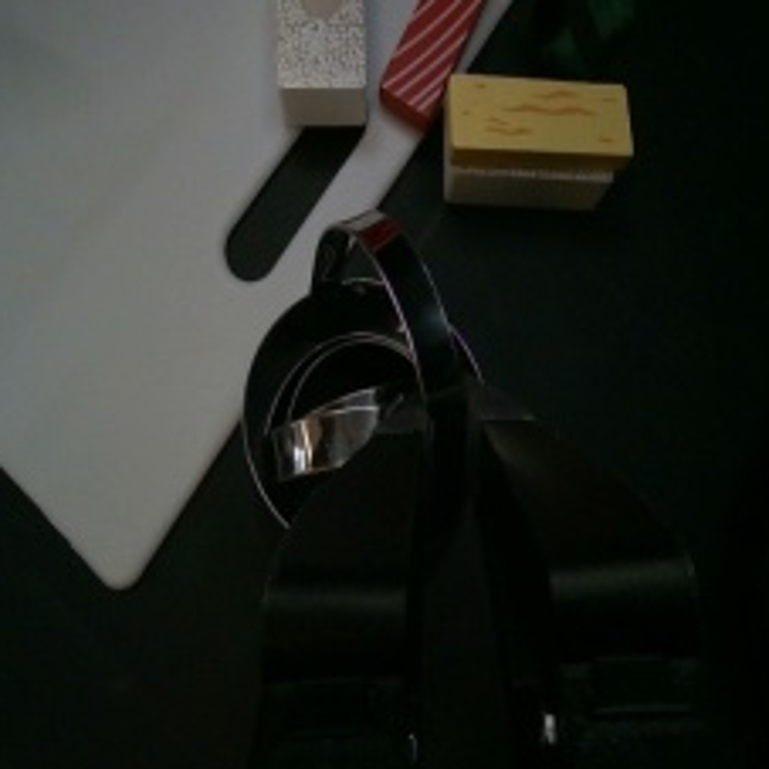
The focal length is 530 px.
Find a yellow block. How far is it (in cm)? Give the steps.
Position in the image: (492, 123)
Edges: (447, 120), (627, 125)
Size in pixels = √((627 − 447)² + (125 − 120)²) = 180 px
True size ≈ 7.8 cm
Distance = focal length × true size ÷ size in pixels = 530 × 7.8 ÷ 180 = 23.0 cm
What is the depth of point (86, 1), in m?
0.256
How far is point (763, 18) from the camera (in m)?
0.286
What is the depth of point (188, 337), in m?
0.227
